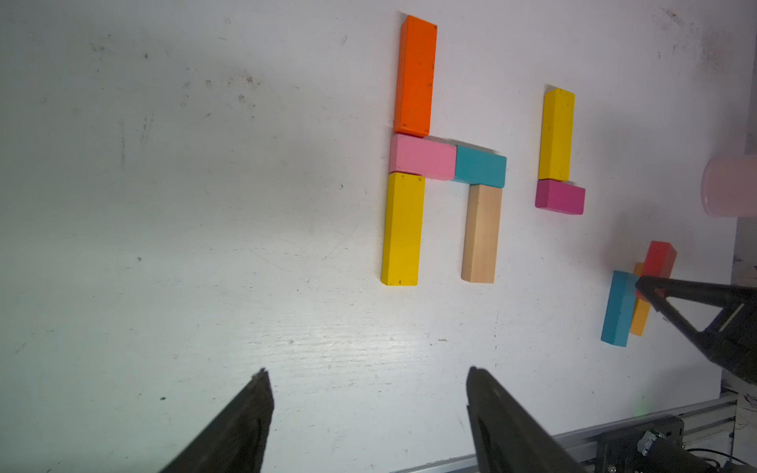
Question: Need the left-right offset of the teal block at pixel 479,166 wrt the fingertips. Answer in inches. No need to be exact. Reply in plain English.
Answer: The left-right offset of the teal block at pixel 479,166 with respect to the end effector is 4 in right.

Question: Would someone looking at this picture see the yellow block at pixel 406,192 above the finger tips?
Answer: Yes.

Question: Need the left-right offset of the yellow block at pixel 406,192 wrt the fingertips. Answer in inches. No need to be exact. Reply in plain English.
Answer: The left-right offset of the yellow block at pixel 406,192 with respect to the end effector is 1 in right.

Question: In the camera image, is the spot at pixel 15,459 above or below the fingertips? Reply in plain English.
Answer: The spot at pixel 15,459 appears below the fingertips in the camera image.

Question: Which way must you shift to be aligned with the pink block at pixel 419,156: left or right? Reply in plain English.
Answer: Aligning the TCP with the pink block at pixel 419,156 requires a shift to the right.

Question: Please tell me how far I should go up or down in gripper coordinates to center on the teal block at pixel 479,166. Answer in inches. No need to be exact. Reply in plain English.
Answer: The up/down move of the end effector in its own frame that lines it up with the teal block at pixel 479,166 is 1 in up.

